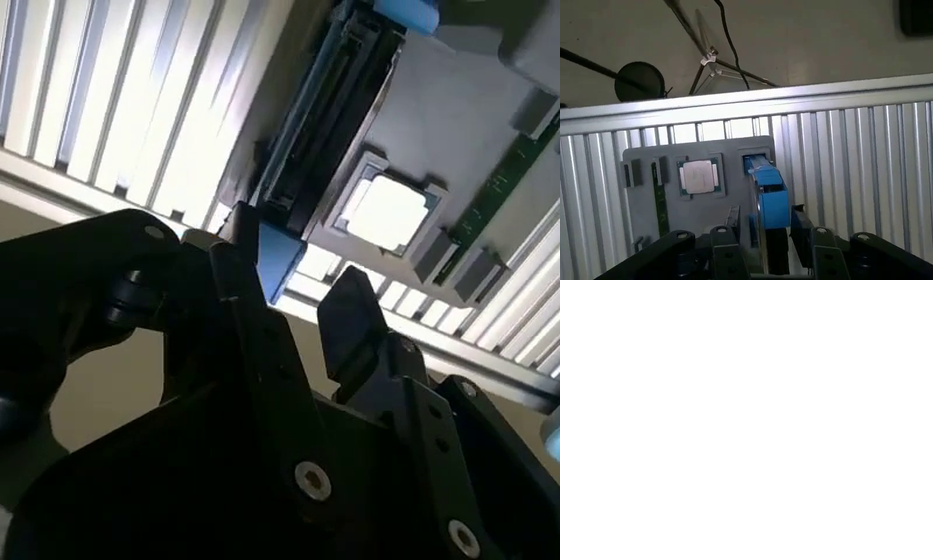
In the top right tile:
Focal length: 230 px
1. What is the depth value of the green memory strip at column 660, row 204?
29.8 centimeters
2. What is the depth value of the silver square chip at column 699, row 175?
29.9 centimeters
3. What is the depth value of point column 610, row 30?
109.2 centimeters
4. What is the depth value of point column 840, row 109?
31.9 centimeters
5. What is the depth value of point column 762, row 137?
31.2 centimeters
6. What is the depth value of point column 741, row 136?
31.7 centimeters
